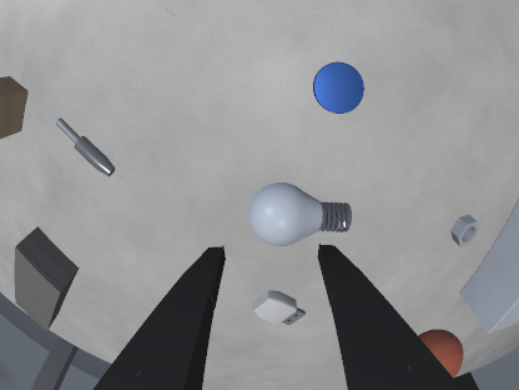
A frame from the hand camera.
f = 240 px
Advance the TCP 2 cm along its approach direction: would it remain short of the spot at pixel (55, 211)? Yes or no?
No
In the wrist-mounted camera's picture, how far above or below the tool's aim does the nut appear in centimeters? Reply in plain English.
Move 0.2 cm up.
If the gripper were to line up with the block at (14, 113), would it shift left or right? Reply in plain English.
Pretty sure it's left.
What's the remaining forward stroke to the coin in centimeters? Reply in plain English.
Around 0.8 cm to go.
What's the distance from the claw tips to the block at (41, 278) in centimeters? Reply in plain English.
The fingertips are 14.6 cm from the block at (41, 278).
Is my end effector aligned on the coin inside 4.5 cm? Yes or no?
No
